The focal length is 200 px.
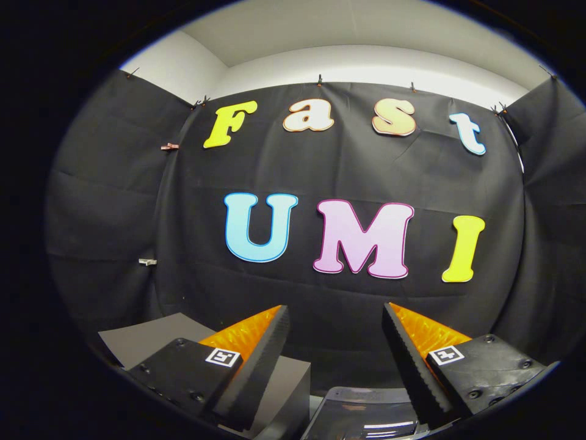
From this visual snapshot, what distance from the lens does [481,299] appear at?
34.4 centimetres

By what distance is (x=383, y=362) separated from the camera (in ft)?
1.388

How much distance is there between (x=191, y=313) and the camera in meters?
0.677

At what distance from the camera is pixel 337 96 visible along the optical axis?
0.563m

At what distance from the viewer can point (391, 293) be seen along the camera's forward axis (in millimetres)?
451

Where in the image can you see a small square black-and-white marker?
[223, 357]

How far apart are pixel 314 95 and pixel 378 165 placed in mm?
404

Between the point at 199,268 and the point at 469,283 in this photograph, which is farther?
the point at 199,268

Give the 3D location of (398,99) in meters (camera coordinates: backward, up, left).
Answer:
(-0.497, 0.485, -0.326)

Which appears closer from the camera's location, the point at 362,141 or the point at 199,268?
the point at 362,141

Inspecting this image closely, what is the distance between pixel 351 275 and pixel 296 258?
0.538 ft

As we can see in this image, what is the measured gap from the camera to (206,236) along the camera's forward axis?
2.201 ft

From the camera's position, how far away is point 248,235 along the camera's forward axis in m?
0.612

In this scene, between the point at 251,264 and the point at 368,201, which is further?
the point at 251,264

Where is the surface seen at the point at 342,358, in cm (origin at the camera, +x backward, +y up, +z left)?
(-47.0, -49.8, -12.4)

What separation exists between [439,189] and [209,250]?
759 mm

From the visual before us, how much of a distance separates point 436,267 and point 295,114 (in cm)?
70.6

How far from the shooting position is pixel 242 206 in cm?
63.0

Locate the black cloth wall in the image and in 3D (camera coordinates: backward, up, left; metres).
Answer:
[344,177], at (-0.524, 0.135, -0.137)
